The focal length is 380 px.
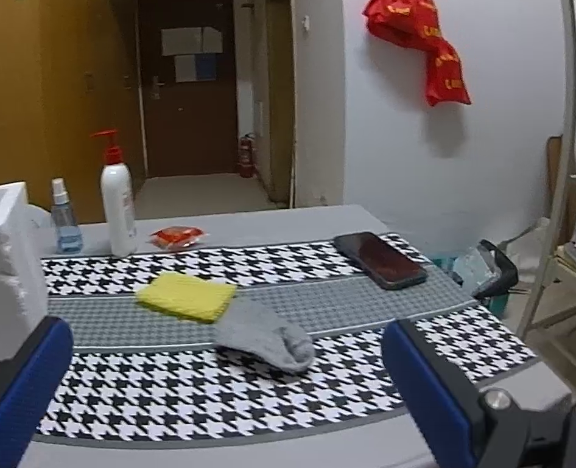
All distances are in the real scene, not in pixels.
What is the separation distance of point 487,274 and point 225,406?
160.2cm

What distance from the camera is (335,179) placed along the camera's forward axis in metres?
1.662

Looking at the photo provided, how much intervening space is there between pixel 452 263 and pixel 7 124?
2.193 m

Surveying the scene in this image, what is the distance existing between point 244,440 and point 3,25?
1.762 metres

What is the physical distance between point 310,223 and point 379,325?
0.320 metres

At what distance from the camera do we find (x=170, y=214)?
9.395ft

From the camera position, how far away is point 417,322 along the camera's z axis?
41.1 centimetres

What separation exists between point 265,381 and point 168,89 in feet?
12.698

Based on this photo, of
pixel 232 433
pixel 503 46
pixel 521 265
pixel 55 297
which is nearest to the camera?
pixel 232 433

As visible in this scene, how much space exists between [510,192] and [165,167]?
11.073ft

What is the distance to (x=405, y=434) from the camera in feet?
0.878

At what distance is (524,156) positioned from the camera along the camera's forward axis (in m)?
1.755

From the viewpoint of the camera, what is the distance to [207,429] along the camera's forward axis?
10.67 inches

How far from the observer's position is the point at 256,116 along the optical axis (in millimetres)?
3648

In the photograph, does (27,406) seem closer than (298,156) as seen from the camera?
Yes

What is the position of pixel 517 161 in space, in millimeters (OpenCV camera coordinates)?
(1287, -368, 1756)

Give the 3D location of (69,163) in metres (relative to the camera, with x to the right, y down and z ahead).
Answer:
(-1.067, -0.345, 1.590)

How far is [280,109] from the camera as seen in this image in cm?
290.0

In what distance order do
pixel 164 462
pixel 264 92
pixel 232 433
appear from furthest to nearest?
pixel 264 92
pixel 232 433
pixel 164 462

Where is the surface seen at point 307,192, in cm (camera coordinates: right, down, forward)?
(11.3, -24.1, 215.3)

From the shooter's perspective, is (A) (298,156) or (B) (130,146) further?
(B) (130,146)

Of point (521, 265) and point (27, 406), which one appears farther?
point (521, 265)

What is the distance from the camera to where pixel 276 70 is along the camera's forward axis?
109.12 inches
